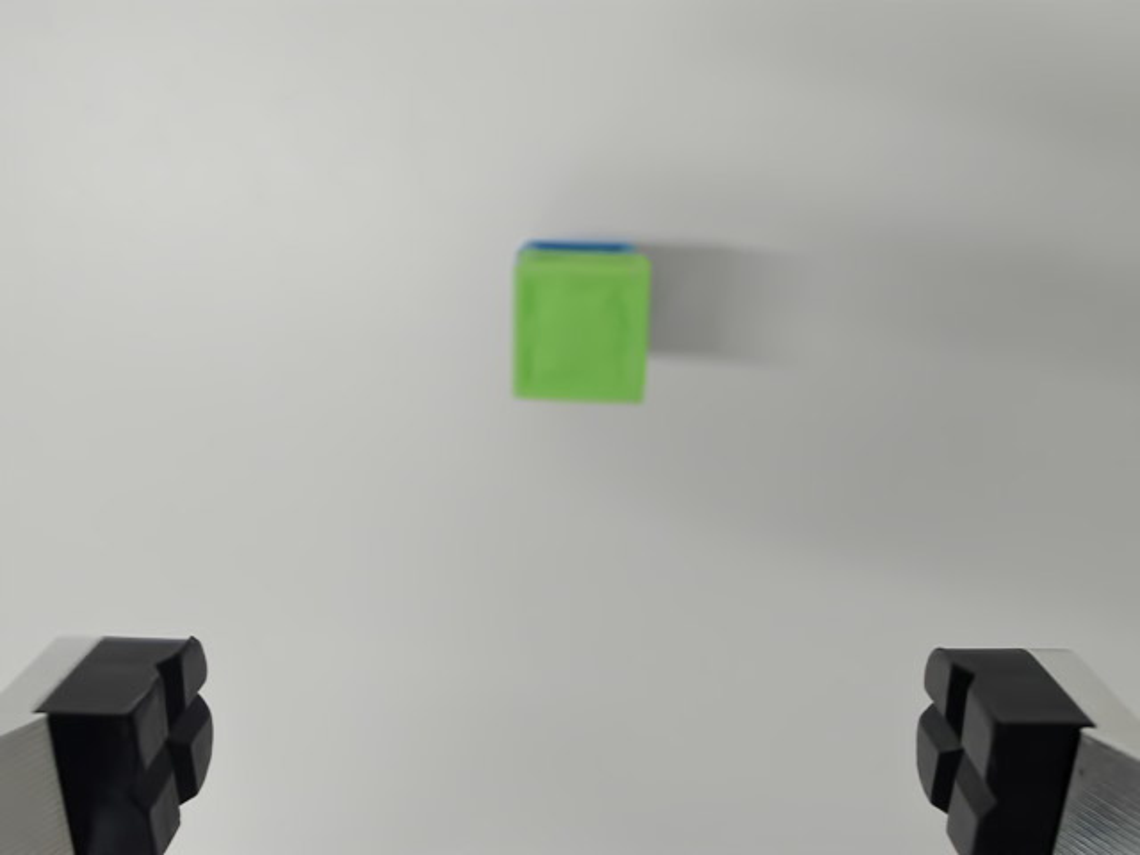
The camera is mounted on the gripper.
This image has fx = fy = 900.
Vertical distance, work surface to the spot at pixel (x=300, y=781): 0.0 cm.
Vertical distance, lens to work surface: 46.2 cm.
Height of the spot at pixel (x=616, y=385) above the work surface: 10.8 cm.
